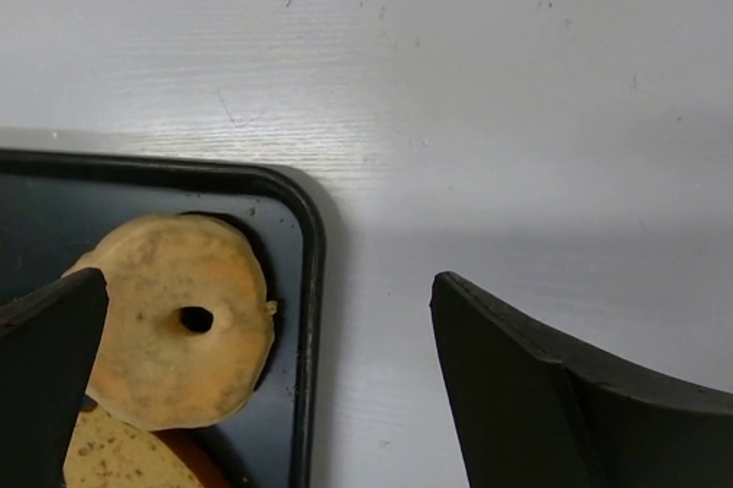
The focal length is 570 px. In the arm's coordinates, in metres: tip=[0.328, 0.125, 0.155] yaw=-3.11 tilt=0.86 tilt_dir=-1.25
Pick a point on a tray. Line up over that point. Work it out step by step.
Tray: at (16, 213)
Where the gripper would land: (365, 234)
Offset right in the picture ≈ -0.207 m
Offset up in the picture ≈ 0.006 m
Picture right, in the arm's axes = (cos(yaw), sin(yaw)) = (cos(-3.11), sin(-3.11)) = (-1.000, -0.032)
Picture up, in the arm's axes = (-sin(yaw), cos(yaw)) = (0.032, -1.000)
Move = offset right × picture right + offset up × picture up = -0.207 × (-1.000, -0.032) + 0.006 × (0.032, -1.000) = (0.207, 0.001) m
Goal = tip + move = (0.328, 0.125) + (0.207, 0.001) = (0.535, 0.126) m
Distance to move = √(0.207² + 0.001²) = 0.207 m
Lined up before moving (within 0.02 m)? 0.207 ≥ 0.02, so no
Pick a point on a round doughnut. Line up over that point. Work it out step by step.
Round doughnut: at (186, 338)
Where the gripper would land: (365, 234)
Offset right in the picture ≈ -0.081 m
Offset up in the picture ≈ -0.050 m
Picture right, in the arm's axes = (cos(yaw), sin(yaw)) = (cos(-3.11), sin(-3.11)) = (-1.000, -0.032)
Picture up, in the arm's axes = (-sin(yaw), cos(yaw)) = (0.032, -1.000)
Move = offset right × picture right + offset up × picture up = -0.081 × (-1.000, -0.032) + (-0.050) × (0.032, -1.000) = (0.079, 0.053) m
Goal = tip + move = (0.328, 0.125) + (0.079, 0.053) = (0.407, 0.178) m
Distance to move = √(0.079² + 0.053²) = 0.095 m
Lined up before moving (within 0.02 m)? 0.095 ≥ 0.02, so no
